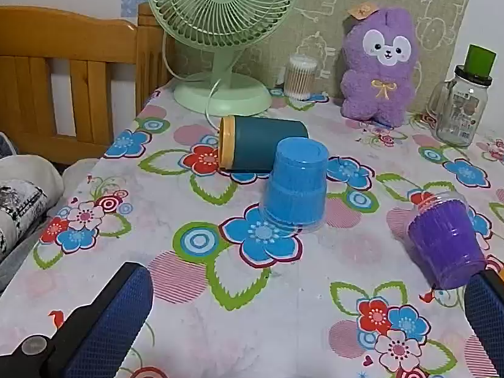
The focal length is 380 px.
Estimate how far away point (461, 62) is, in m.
0.74
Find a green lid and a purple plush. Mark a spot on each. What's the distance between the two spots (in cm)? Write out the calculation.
Green lid: pixel (479, 60), depth ~ 60.1 cm
Purple plush: pixel (379, 65), depth ~ 64.7 cm
Gap in the image plane ~ 17.6 cm
Depth gap = 64.7 - 60.1 = 4.6 cm
Straight-line distance = sqrt(gap in the image plane**2 + depth gap**2) = sqrt(17.6**2 + 4.6**2) = 18.2 cm
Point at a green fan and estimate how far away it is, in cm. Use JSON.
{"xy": [225, 0], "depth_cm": 47.0}
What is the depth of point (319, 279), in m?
0.34
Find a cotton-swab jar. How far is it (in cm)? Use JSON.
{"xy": [301, 77], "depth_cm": 70.2}
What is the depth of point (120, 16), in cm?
66.7
